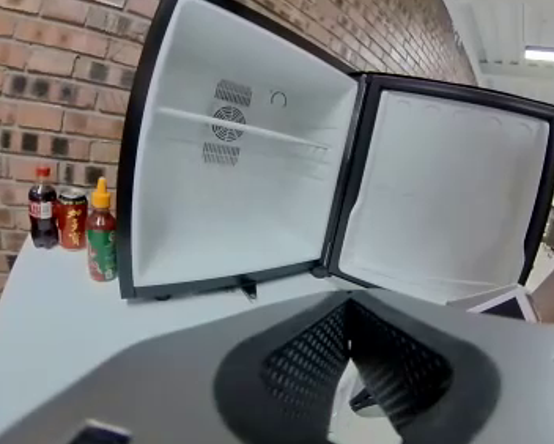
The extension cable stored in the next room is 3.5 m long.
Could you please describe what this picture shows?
A small black-framed fridge with a white interior stands open and empty on a white table beside a brick wall, with a soda bottle, a can and a sauce bottle to its left and a dark gripper in the foreground.

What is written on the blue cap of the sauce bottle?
The sauce bottle's cap is yellow-orange, not blue.

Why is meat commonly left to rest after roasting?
Resting allows the juices to redistribute, so that the meat stays moist when it is carved.

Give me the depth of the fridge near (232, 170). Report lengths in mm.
~591 millimetres

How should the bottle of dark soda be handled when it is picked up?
It should be gripped gently around its body and kept upright, without squeezing or shaking it.

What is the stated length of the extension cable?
It is 3.5 m.

